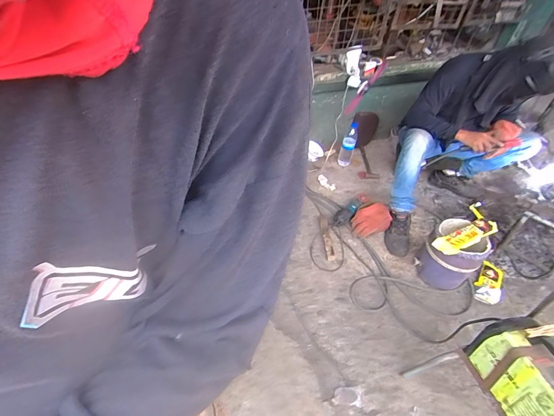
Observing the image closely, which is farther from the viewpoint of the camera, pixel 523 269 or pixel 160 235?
pixel 523 269

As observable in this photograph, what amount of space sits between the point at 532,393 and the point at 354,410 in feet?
1.643

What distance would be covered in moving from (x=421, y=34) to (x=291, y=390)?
188.9cm

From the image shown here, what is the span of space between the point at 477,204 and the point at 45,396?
2052mm

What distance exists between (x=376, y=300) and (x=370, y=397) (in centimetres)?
38.6

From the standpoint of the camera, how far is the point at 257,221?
0.663 feet

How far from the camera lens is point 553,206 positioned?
56.84 inches

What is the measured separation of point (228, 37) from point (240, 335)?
8.58 inches

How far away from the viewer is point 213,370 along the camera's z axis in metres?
0.239

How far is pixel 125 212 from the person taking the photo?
0.158m

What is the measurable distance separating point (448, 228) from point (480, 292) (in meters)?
0.317

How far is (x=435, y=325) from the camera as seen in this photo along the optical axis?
4.467ft

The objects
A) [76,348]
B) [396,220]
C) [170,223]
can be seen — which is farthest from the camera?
[396,220]

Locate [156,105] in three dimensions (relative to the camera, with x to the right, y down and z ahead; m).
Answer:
(-0.058, -0.049, 0.150)

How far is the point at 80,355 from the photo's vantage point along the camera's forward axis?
22.1 centimetres

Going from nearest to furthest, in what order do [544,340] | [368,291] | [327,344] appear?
1. [544,340]
2. [327,344]
3. [368,291]

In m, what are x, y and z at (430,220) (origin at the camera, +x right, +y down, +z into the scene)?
(0.794, 0.067, 1.771)

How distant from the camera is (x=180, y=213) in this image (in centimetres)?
17.9

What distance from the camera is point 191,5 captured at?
0.142 m

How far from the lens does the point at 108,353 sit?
0.779 ft

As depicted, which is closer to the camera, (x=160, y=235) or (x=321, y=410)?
(x=160, y=235)

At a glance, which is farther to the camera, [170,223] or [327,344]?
[327,344]

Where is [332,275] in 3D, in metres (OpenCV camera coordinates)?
(0.244, 0.303, 1.489)
